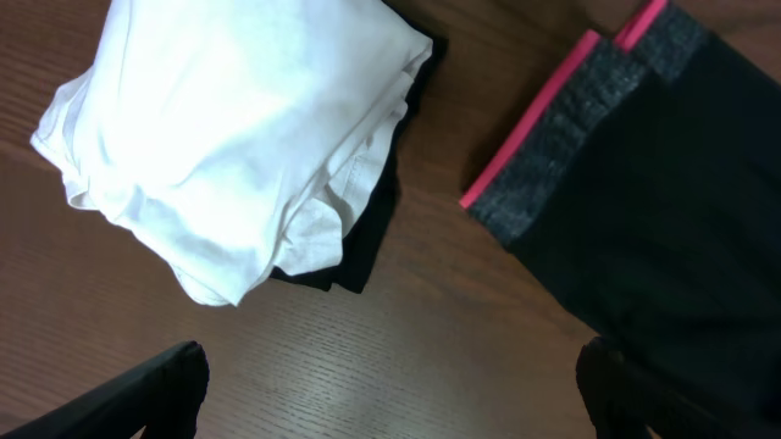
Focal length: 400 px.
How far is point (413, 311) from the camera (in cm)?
29.6
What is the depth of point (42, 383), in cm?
30.4
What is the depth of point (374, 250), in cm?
29.4
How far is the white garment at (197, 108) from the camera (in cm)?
23.2
